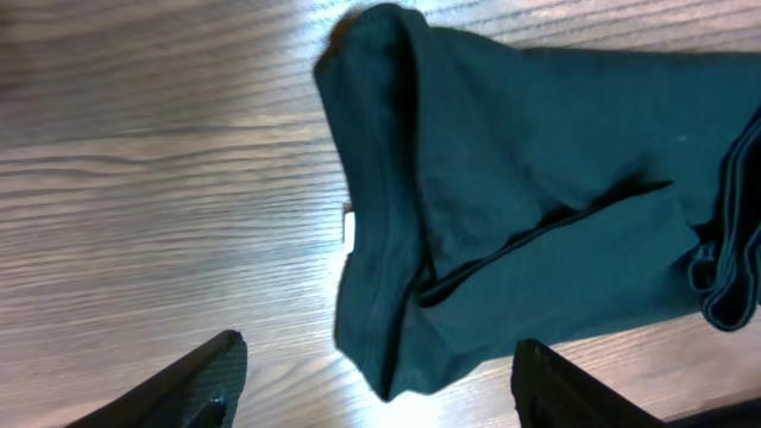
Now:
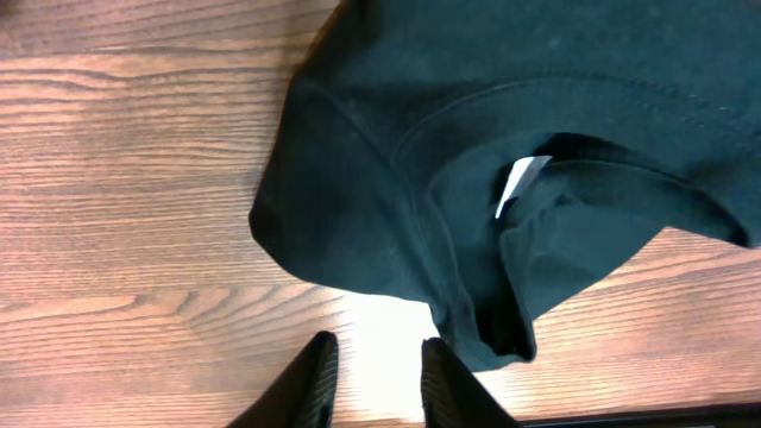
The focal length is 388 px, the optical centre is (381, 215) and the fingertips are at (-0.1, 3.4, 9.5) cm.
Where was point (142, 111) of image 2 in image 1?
[162, 194]
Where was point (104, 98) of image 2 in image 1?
[117, 183]
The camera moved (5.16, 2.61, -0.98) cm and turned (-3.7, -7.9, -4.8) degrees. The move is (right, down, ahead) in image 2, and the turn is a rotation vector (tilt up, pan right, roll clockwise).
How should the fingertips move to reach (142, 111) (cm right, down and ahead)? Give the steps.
Match in image 1: (162, 194)
Lens distortion: small
With the camera's turn undone = (162, 194) rotated by (3.7, 7.9, 4.8) degrees = (230, 156)
Disparity in x = 230 − 142 = 88 px
Pixels from centre = 230 − 381 = -151 px
Depth = (focal length × move right − pixels from centre × move ahead) / disparity = (388 × 5.16 − (-151) × (-0.98)) / 88 = (2002.08 − 147.98) / 88 = 1854.1 / 88 = 21.1 cm
Right of the camera ≈ -13.2 cm
Down from the camera ≈ -5.7 cm
Offset = (right, down, depth) − fingertips = (-13.2, -5.7, 21.1) − (-0.1, 3.4, 9.5) = (-13.1, -9.1, 11.6) cm
If I closed now, would that point be between the fingertips? no
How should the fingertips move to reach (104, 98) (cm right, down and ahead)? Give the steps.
Match in image 1: (117, 183)
Lens distortion: small
With the camera's turn undone = (117, 183) rotated by (3.7, 7.9, 4.8) degrees = (191, 143)
Disparity in x = 191 − 104 = 87 px
Pixels from centre = 191 − 381 = -190 px
Depth = (focal length × move right − pixels from centre × move ahead) / disparity = (388 × 5.16 − (-190) × (-0.98)) / 87 = (2002.08 − 186.2) / 87 = 1815.88 / 87 = 20.9 cm
Right of the camera ≈ -15.2 cm
Down from the camera ≈ -6.4 cm
Offset = (right, down, depth) − fingertips = (-15.2, -6.4, 20.9) − (-0.1, 3.4, 9.5) = (-15.1, -9.8, 11.4) cm
If I closed now, would that point be between the fingertips? no
